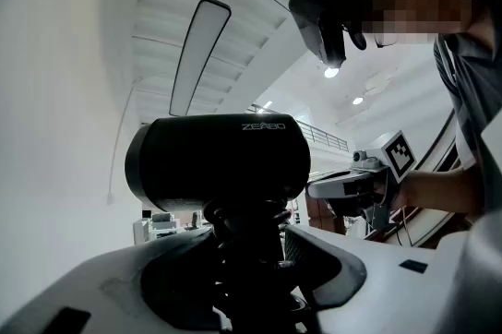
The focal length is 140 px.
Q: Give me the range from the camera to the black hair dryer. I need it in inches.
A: Roughly 3.9 inches.
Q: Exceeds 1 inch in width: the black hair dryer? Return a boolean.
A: True
